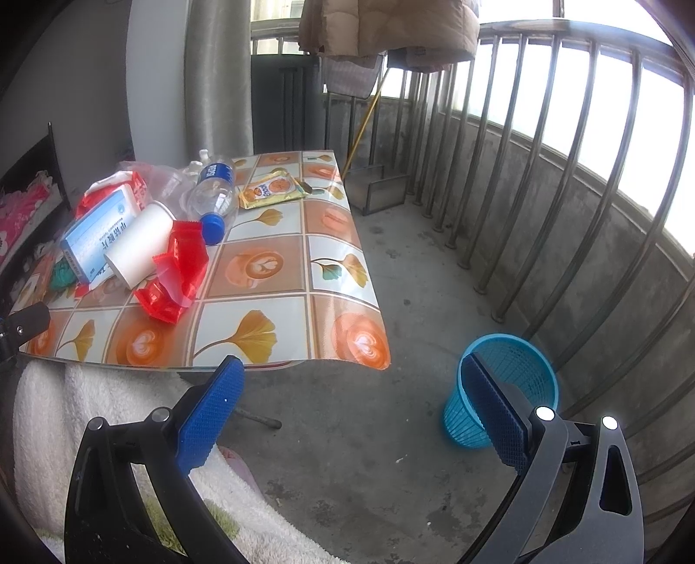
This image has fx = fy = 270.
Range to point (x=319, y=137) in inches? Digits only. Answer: 38.1
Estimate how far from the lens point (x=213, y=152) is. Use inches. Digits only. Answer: 32.6
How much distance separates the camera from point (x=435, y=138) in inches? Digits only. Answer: 47.2
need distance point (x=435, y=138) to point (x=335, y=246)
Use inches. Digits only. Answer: 48.1
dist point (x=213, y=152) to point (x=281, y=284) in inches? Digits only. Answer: 35.5
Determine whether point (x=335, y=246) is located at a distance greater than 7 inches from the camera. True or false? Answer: true
